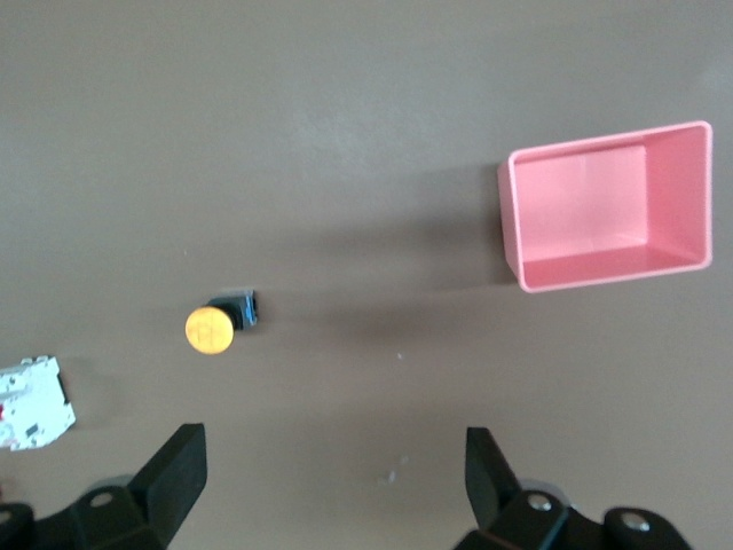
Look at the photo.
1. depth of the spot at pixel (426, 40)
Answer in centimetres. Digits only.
37.2
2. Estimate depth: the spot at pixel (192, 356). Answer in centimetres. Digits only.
44.6
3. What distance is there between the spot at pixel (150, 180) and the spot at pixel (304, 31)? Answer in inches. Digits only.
7.6
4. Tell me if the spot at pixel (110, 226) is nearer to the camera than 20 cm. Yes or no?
no
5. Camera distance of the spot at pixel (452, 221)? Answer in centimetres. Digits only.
40.5
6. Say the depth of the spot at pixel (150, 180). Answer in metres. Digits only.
0.409
